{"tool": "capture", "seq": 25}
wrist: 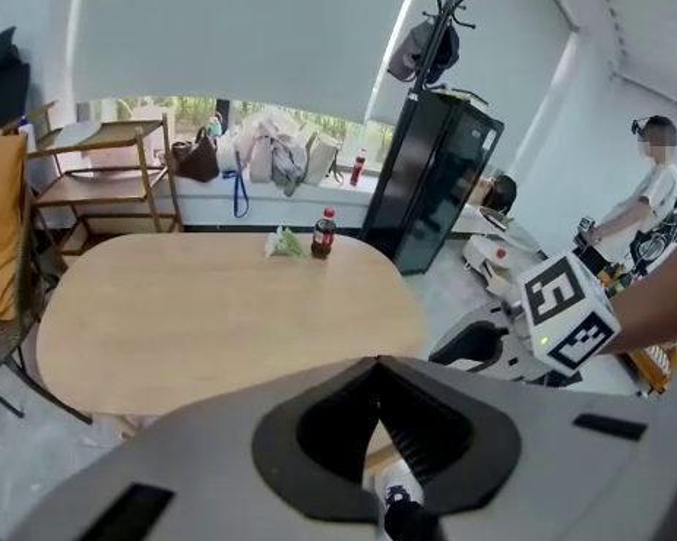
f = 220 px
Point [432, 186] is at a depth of 945 mm.
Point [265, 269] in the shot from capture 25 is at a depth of 604 mm.
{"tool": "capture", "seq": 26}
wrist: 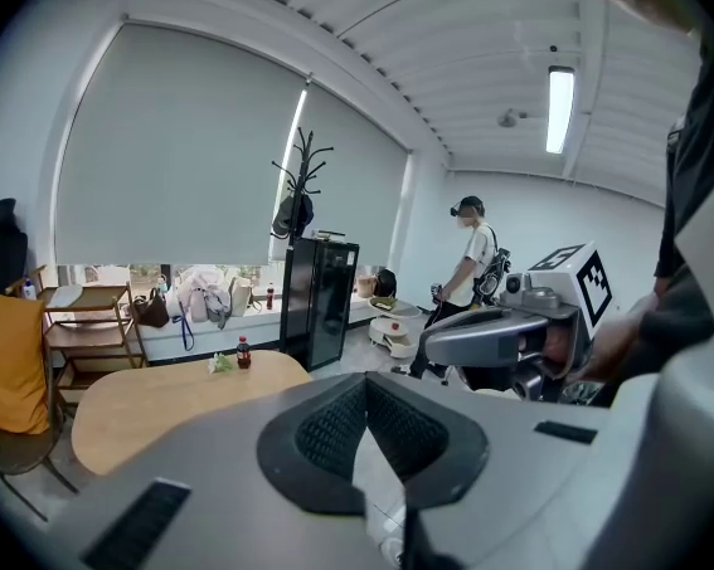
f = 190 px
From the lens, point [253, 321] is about 1444 mm away.
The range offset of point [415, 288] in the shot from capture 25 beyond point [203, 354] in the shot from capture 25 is 963 mm.
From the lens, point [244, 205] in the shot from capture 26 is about 1301 mm away.
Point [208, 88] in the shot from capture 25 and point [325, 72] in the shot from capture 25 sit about 622 mm from each other.
